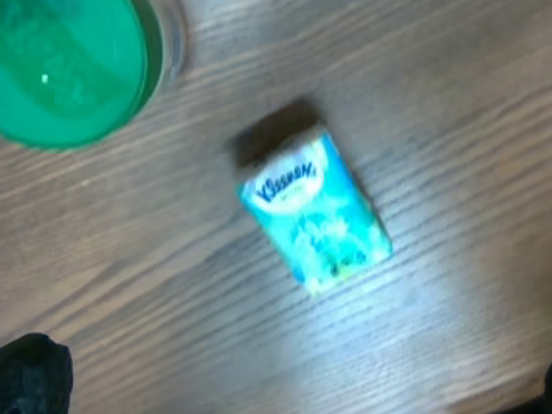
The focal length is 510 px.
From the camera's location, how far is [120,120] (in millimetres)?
168

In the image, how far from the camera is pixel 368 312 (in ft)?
0.987

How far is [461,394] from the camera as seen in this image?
327 millimetres

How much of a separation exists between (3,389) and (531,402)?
342 millimetres

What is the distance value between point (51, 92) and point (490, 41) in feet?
0.649

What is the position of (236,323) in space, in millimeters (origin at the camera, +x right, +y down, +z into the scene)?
(-23, 68, 302)

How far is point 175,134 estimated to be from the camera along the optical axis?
0.840 ft

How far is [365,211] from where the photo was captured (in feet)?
0.806

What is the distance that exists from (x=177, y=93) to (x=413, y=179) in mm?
130

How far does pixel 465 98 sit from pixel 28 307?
266 millimetres

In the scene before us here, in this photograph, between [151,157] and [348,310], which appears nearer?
[151,157]

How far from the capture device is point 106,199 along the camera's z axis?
0.885 ft

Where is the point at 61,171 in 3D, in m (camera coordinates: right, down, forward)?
(-0.109, -0.018, 0.263)

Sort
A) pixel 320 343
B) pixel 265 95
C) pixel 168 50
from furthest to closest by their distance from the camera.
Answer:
pixel 320 343, pixel 265 95, pixel 168 50

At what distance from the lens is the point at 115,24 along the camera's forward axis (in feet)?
0.511

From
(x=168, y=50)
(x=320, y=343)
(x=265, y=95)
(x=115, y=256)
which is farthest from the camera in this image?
(x=320, y=343)

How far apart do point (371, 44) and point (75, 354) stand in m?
0.244

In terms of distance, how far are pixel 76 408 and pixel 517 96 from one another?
0.316m

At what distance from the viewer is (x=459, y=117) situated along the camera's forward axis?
0.832ft

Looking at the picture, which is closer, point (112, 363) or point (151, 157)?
point (151, 157)

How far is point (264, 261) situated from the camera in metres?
0.286

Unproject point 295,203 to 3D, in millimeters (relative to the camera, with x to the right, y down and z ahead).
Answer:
(9, -2, 239)
